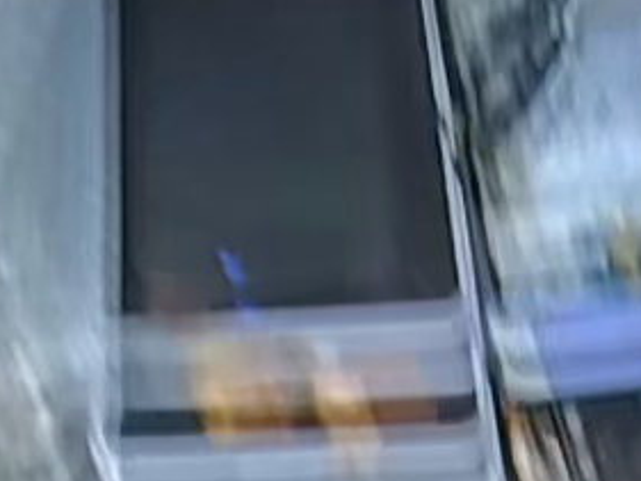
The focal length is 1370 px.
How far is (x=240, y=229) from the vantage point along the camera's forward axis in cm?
36.4

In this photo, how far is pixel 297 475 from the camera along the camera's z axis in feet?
1.137

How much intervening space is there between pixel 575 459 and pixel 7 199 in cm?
16.8

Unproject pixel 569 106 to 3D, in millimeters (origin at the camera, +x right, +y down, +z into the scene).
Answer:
(70, -38, 384)

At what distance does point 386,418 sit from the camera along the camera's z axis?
1.145 feet

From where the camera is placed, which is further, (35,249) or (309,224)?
(309,224)

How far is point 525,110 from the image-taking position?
1.257ft

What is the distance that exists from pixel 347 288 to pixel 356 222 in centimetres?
1.9

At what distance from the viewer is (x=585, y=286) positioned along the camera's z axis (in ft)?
1.201

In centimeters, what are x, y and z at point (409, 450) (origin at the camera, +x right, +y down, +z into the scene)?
(2.3, 5.3, 35.0)

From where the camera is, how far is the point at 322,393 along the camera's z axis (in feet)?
1.144

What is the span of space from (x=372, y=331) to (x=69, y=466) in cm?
8.3

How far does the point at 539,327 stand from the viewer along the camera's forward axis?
0.366m

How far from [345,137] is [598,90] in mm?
74

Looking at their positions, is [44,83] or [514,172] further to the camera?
[514,172]

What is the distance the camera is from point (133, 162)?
368 mm

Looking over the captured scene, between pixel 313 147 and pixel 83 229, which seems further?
pixel 313 147

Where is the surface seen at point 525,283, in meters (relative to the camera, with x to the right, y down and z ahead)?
(0.055, 0.012, 0.367)

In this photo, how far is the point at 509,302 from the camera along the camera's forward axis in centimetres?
36.7

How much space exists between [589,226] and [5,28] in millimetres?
159

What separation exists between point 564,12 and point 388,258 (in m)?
0.099
